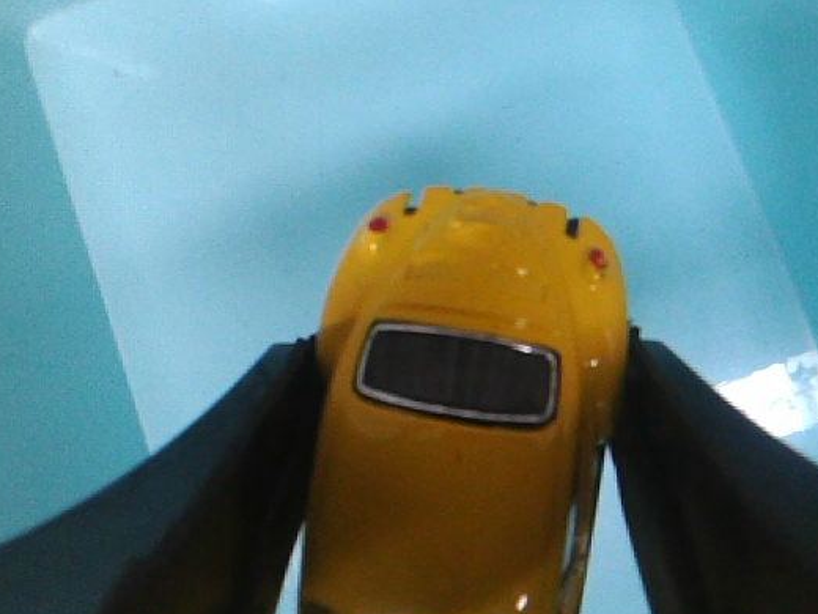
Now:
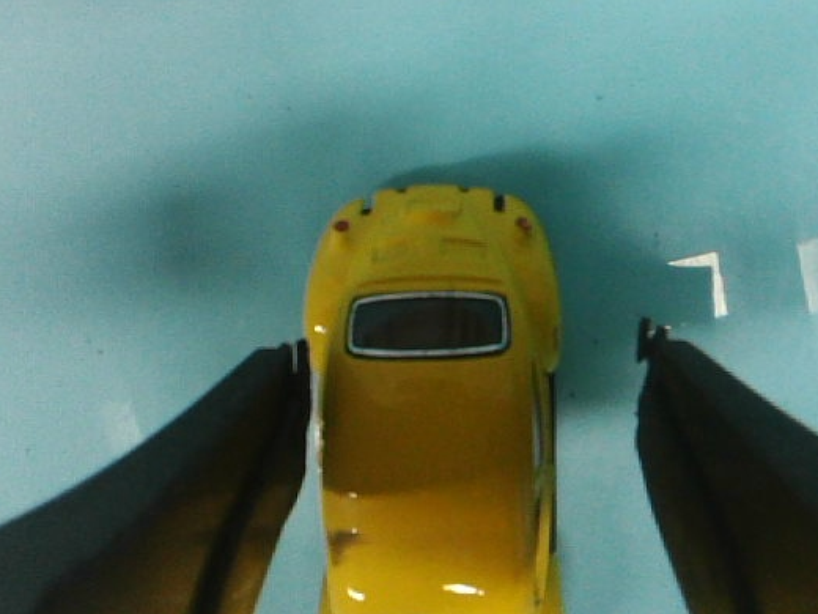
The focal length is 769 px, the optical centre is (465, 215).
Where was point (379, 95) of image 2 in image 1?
[379, 168]
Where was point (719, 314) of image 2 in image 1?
hidden
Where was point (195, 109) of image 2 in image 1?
[277, 192]
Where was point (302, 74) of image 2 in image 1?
[335, 163]
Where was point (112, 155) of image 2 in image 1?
[234, 225]
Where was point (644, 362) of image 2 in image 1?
hidden
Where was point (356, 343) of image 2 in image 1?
moved
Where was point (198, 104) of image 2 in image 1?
[279, 189]
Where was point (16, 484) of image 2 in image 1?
hidden
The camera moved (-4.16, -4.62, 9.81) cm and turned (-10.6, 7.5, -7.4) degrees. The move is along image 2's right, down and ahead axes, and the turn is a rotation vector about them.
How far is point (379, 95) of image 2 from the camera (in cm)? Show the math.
In image 1: (379, 168)
Lens distortion: small
Corrected for the turn = (379, 168) rotated by (10.6, -7.5, 7.4) degrees = (287, 1)
Shift in y = 1 − 95 = -94 px
Pixels from centre = 1 − 215 = -214 px
Depth = (focal length × move down − pixels from centre × move ahead) / shift = (769 × (-4.62) − (-214) × 9.81) / (-94) = (-3552.78 − (-2099.34)) / (-94) = -1453.44 / (-94) = 15.5 cm
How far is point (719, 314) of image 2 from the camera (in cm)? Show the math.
In image 1: hidden, so can't triangulate
Estimated depth ≈ 16.0 cm
